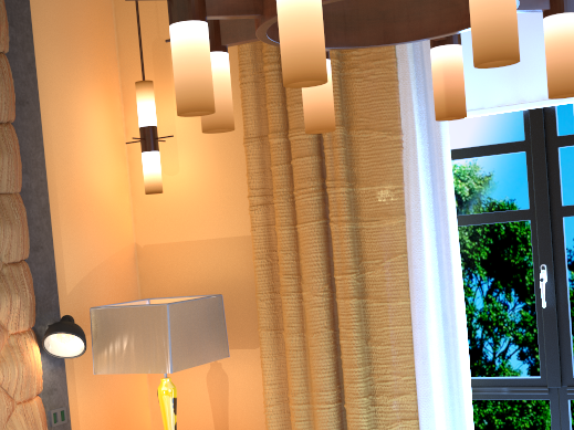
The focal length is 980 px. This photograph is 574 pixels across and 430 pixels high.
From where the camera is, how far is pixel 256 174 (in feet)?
14.7

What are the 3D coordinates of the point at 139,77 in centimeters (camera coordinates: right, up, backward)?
(-74, 68, -497)

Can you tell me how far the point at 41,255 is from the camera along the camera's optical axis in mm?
4268

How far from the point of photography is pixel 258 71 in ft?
14.8

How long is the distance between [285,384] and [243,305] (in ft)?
1.55

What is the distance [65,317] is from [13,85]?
102cm

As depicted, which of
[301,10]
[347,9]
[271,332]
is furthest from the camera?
[271,332]

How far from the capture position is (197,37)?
86.4 inches

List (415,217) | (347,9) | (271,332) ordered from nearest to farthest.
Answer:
(347,9)
(415,217)
(271,332)

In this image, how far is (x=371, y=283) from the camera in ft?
14.0

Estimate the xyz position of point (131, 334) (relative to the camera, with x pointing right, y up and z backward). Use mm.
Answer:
(-674, -515, -4185)

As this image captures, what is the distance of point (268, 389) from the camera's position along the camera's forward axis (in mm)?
4448

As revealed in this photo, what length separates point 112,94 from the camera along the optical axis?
4.96 meters

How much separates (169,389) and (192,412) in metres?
0.55

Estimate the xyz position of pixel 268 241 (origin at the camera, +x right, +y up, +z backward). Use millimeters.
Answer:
(-87, -122, -4477)

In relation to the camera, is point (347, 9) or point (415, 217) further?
point (415, 217)

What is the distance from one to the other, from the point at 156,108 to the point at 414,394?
191cm

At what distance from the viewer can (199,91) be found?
2190 mm

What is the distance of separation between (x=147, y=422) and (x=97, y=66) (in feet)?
5.93

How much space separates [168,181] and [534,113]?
1771mm

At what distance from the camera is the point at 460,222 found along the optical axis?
451cm

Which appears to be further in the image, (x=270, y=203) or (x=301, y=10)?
(x=270, y=203)

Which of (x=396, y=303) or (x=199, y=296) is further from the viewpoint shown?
(x=199, y=296)
